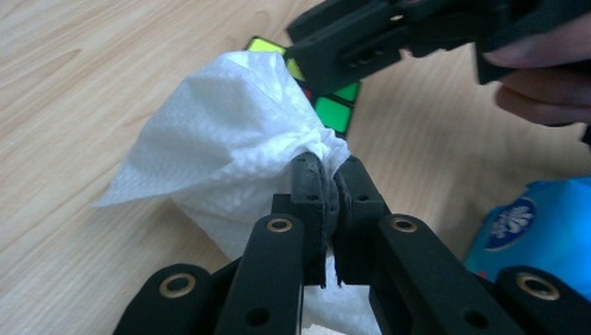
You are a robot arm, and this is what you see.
Query: How far is the point at (198, 155) from where the picture was taken? (Unit: centimeters)
Result: 9 cm
Query: What's the depth to the point at (91, 71)? (Unit: centimeters)
Result: 18 cm
Query: I'd like the distance from the camera to the point at (80, 217). (Unit: centimeters)
Result: 14 cm
Query: Estimate depth: the point at (191, 183). (Unit: centimeters)
Result: 10 cm
Query: Tell me the distance between the wipe located at (230, 140) and the cube located at (335, 110). (Unit: centimeters)
Result: 6 cm
